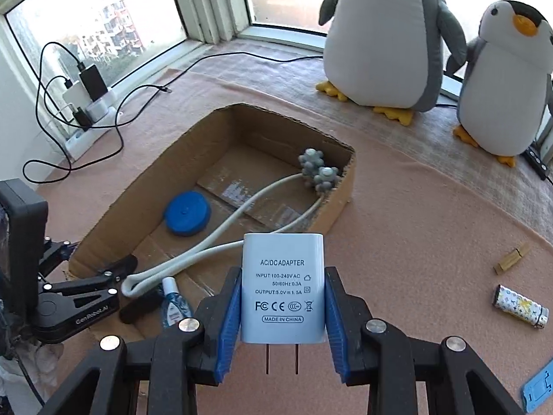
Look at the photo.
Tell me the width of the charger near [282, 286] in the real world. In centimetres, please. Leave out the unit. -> 3.4
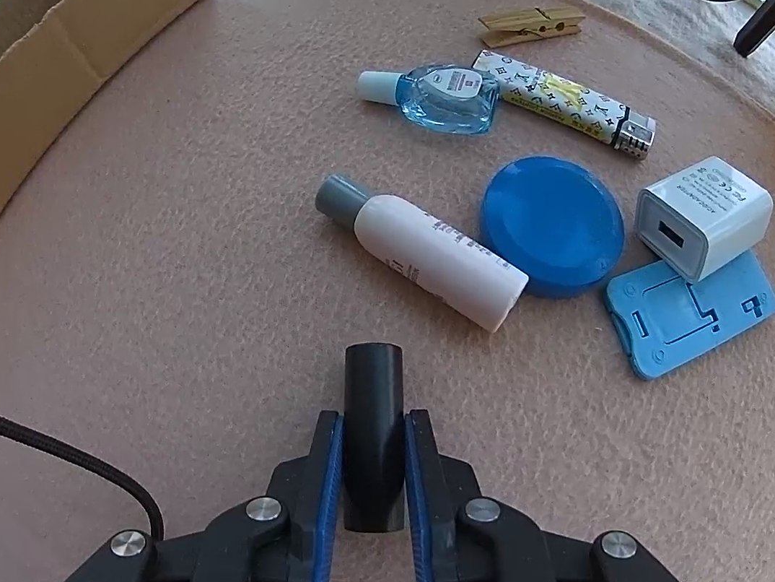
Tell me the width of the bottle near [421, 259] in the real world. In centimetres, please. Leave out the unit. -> 2.0
